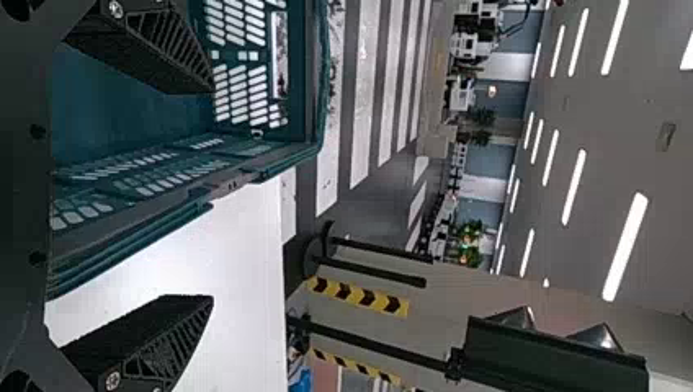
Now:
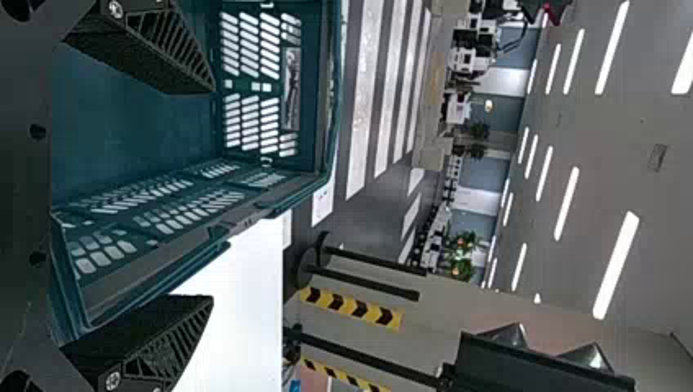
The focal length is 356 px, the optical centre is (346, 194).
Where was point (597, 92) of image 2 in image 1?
[603, 72]
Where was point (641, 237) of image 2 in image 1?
[650, 219]
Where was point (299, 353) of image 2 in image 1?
[308, 343]
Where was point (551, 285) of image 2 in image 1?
[560, 270]
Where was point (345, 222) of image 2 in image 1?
[351, 212]
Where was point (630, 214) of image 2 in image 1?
[638, 196]
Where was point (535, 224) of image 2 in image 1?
[542, 210]
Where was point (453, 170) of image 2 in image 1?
[458, 158]
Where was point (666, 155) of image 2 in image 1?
[674, 134]
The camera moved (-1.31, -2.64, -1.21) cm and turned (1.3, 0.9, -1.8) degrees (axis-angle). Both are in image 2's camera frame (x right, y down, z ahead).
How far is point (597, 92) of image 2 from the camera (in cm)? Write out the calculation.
Match in image 1: (603, 72)
Lens distortion: small
Without the rotation = (603, 72) rotated by (-1.3, -0.9, 1.8) degrees = (596, 90)
Disparity in y = 90 - 92 = -2 px, too small to triangulate
Depth ≈ 536.3 cm
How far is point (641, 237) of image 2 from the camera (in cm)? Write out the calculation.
Match in image 1: (650, 219)
Lens distortion: small
Without the rotation = (650, 219) rotated by (-1.3, -0.9, 1.8) degrees = (640, 236)
Disparity in x = 640 - 641 = -1 px, too small to triangulate
Depth ≈ 327.3 cm
